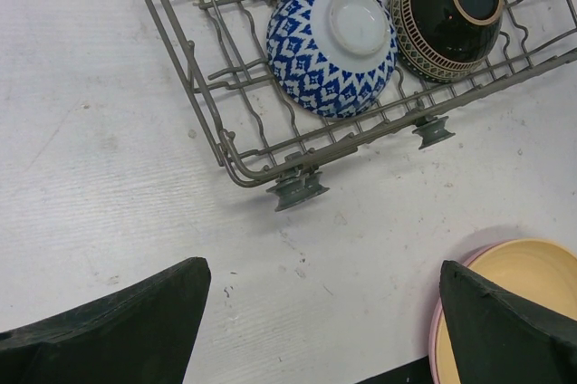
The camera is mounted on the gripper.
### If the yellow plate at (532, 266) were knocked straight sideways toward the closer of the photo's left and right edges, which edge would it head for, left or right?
right

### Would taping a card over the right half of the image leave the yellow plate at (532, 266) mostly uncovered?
no

